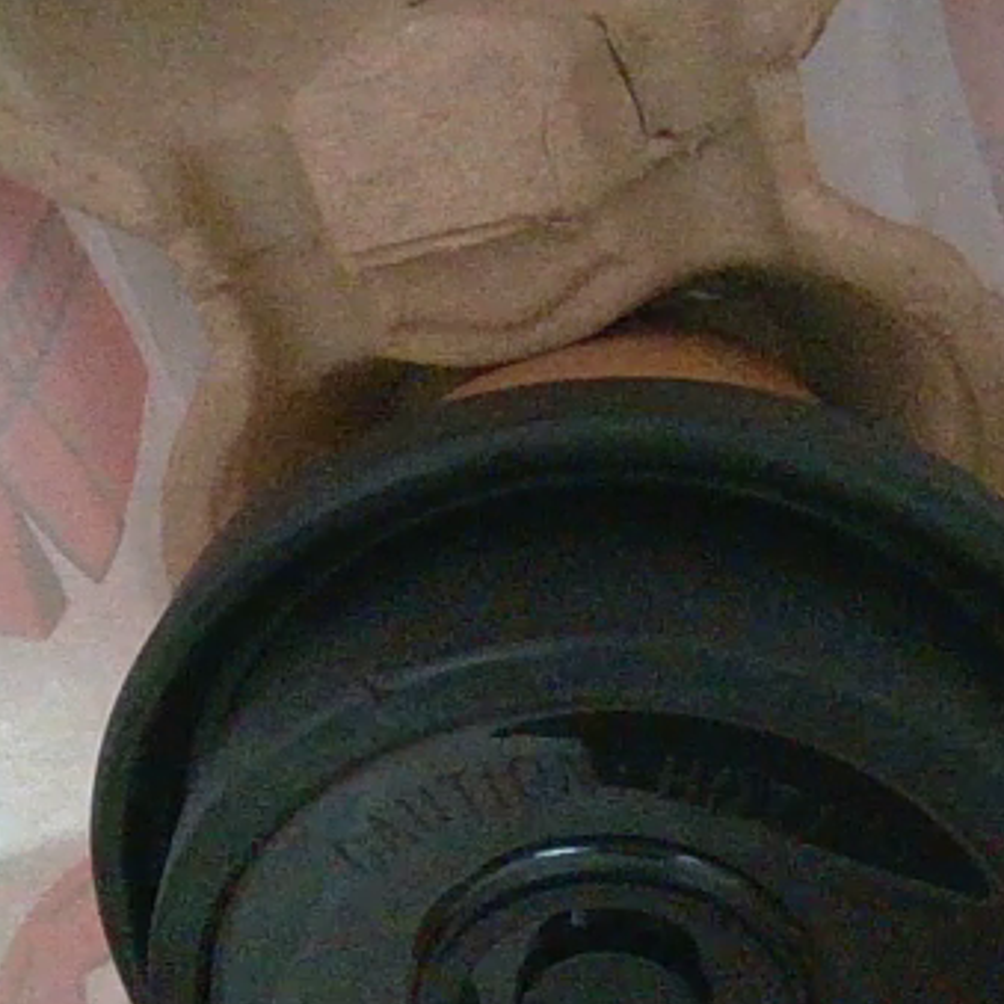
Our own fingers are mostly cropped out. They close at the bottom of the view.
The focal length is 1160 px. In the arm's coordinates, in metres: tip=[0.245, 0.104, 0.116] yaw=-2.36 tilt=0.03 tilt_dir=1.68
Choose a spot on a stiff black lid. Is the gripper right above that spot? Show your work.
Stiff black lid: pixel (641, 798)
Spot straight below the gripper: (529, 987)
Error right in the picture ≈ 0.007 m
Error up in the picture ≈ 0.028 m
Picture right, in the arm's axes = (cos(yaw), sin(yaw)) = (cos(-2.36), sin(-2.36)) = (-0.710, -0.704)
Picture up, in the arm's axes = (-sin(yaw), cos(yaw)) = (0.704, -0.710)
Move = error right × picture right + error up × picture up = 0.007 × (-0.710, -0.704) + 0.028 × (0.704, -0.710) = (0.015, -0.025) m
Goal = tip + move = (0.245, 0.104) + (0.015, -0.025) = (0.260, 0.079) m
Length of the move = √(0.015² + (-0.025)²) = 0.029 m
Lined up (within 0.02 m)? 0.029 ≥ 0.02, so no
